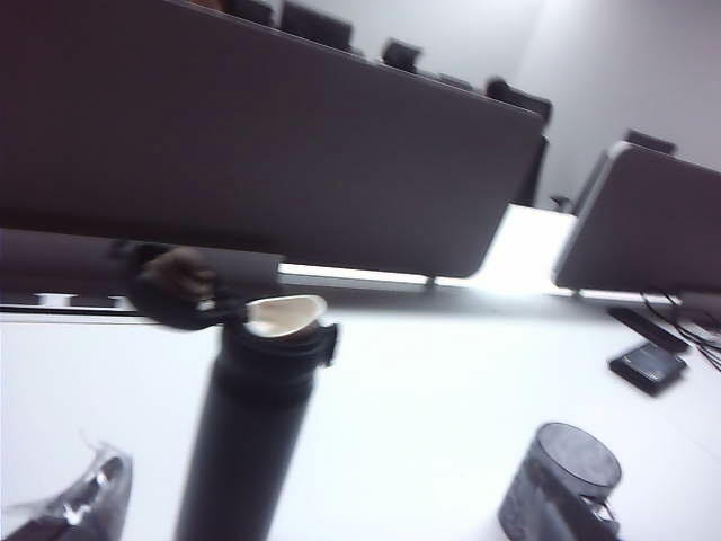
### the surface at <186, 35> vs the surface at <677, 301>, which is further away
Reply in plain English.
The surface at <677, 301> is further.

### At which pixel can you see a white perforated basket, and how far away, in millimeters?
There isn't a white perforated basket in this view.

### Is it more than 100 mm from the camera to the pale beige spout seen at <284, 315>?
Yes.

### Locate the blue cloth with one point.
This image doesn't seem to have a blue cloth in it.

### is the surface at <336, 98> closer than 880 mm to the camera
Yes.

